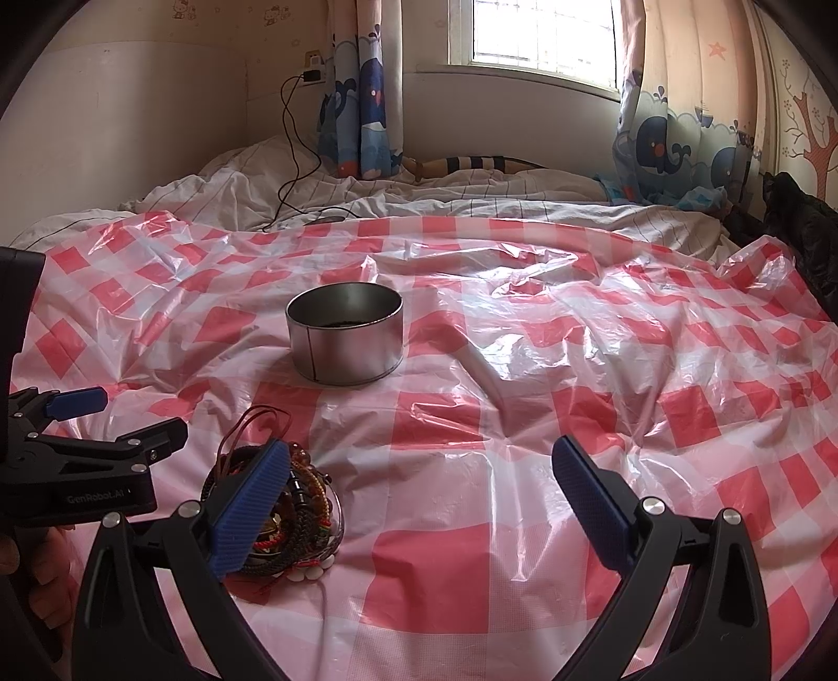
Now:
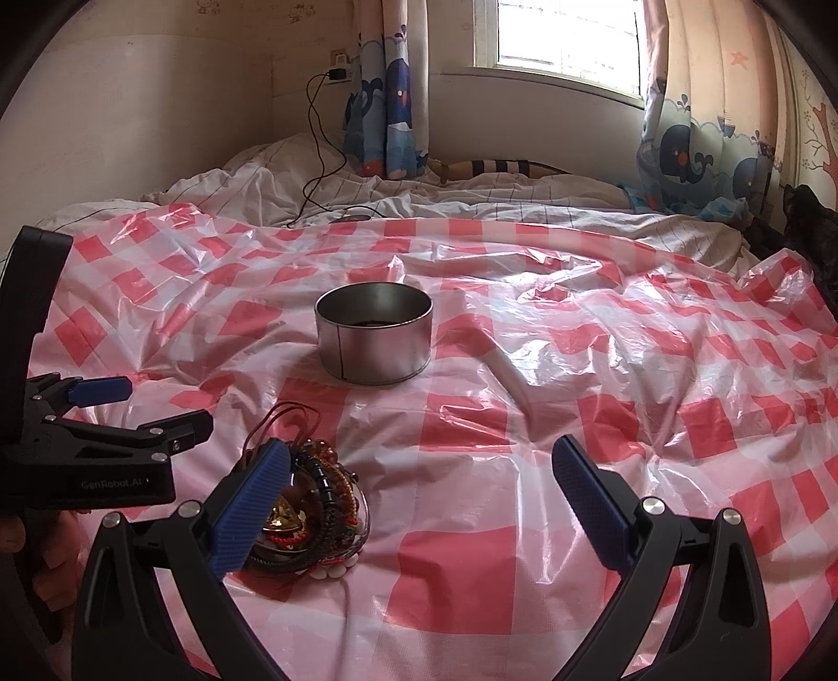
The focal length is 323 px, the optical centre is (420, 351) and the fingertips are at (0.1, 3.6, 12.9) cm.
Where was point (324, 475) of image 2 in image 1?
[296, 477]
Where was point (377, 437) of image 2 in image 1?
[349, 437]
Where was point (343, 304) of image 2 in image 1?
[314, 305]
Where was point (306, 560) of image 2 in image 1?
[281, 562]
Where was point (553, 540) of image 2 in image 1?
[528, 537]
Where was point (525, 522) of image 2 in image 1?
[498, 518]
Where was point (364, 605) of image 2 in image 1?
[340, 607]
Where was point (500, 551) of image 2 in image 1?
[474, 548]
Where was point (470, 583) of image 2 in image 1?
[444, 582]
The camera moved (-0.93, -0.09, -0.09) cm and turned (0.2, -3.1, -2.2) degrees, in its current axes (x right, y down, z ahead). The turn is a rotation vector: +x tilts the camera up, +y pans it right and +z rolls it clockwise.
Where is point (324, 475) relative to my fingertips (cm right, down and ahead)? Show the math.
Match in image 1: (296, 477)
Lens distortion: too large to triangulate
Depth ≈ 15.7 cm
Right of the camera ≈ -5.1 cm
Down from the camera ≈ 6.6 cm
From the fingertips = (right, down, depth) − fingertips = (-5.1, 6.6, 15.7) − (0.1, 3.6, 12.9) = (-5.2, 3.0, 2.8) cm
Between the fingers? no
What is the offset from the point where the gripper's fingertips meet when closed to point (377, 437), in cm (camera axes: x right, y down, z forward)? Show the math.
Match in image 1: (349, 437)
Lens distortion: too large to triangulate
Depth ≈ 19.9 cm
Right of the camera = (x − centre x) × depth ÷ focal length = (377 − 420) × 19.9 ÷ 323 = -2.6 cm
Down from the camera = (y − centre y) × depth ÷ focal length = (437 − 351) × 19.9 ÷ 323 = 5.3 cm
From the fingertips = (right, down, depth) − fingertips = (-2.6, 5.3, 19.9) − (0.1, 3.6, 12.9) = (-2.7, 1.7, 7.0) cm
Between the fingers? no
